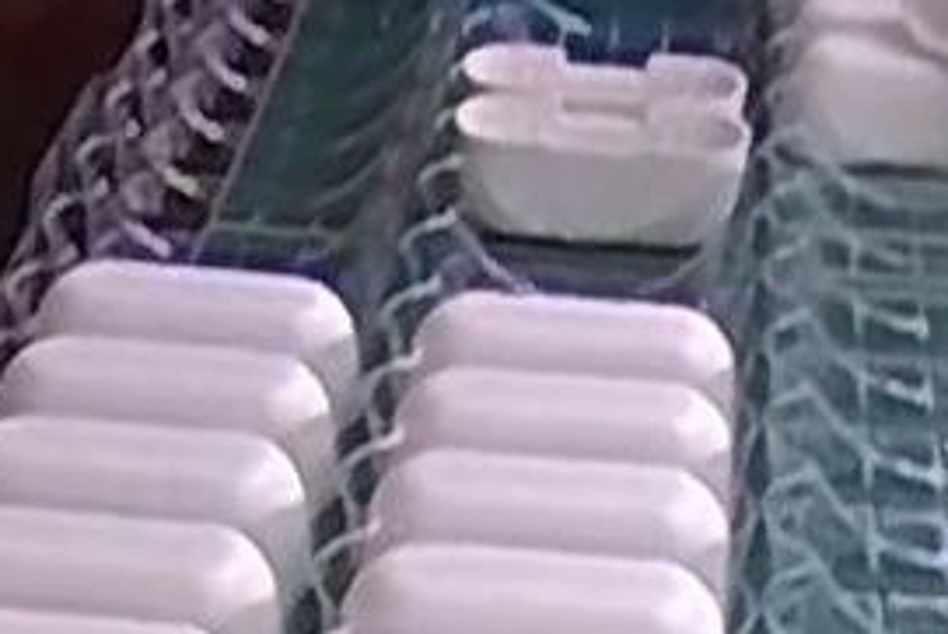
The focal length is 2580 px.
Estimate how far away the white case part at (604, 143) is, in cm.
60.2
